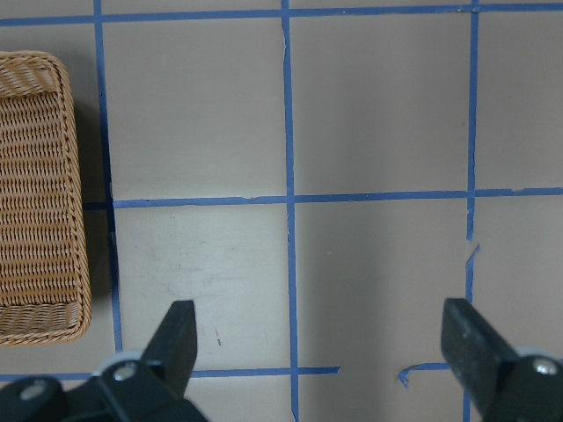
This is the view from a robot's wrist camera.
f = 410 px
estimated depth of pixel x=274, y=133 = 53.4cm
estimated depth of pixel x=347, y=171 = 53.9cm
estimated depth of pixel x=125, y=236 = 54.4cm
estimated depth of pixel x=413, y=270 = 55.2cm
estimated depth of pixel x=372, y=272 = 55.1cm
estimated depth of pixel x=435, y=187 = 54.2cm
